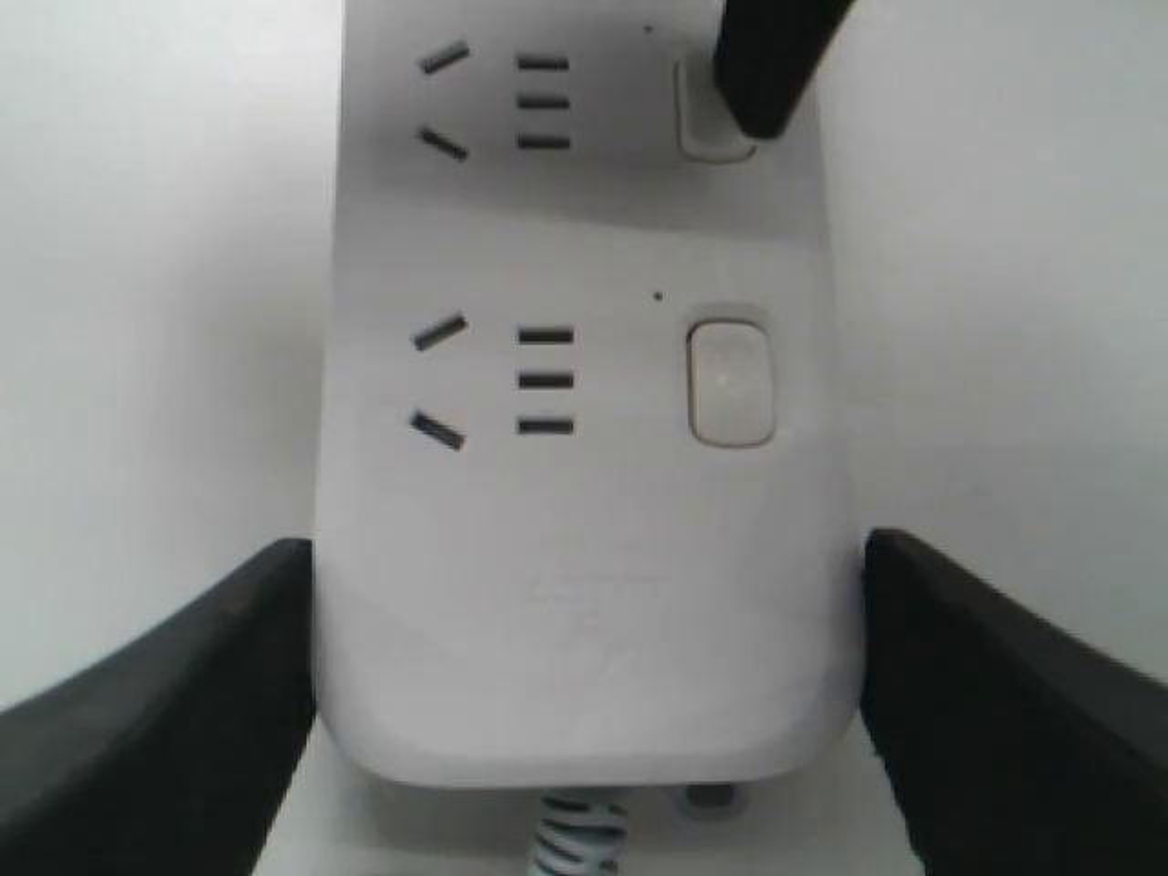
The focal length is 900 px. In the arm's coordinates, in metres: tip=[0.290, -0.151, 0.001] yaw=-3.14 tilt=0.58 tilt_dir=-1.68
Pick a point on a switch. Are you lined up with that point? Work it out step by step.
Switch: pixel (732, 373)
Spot straight below the gripper: (593, 637)
Error right in the image ~ 0.016 m
Error up in the image ~ 0.032 m
Image right, in the arm's axes = (cos(yaw), sin(yaw)) = (cos(-3.14), sin(-3.14)) = (-1.000, -0.002)
Image up, in the arm's axes = (-sin(yaw), cos(yaw)) = (0.002, -1.000)
Move = error right * image right + error up * image up = 0.016 * (-1.000, -0.002) + 0.032 * (0.002, -1.000) = (-0.016, -0.032) m
New position = tip + move = (0.290, -0.151) + (-0.016, -0.032) = (0.274, -0.183) m
Length of the move = sqrt((-0.016)**2 + (-0.032)**2) = 0.036 m
Lined up (within 0.02 m)? 0.036 >= 0.02, so no
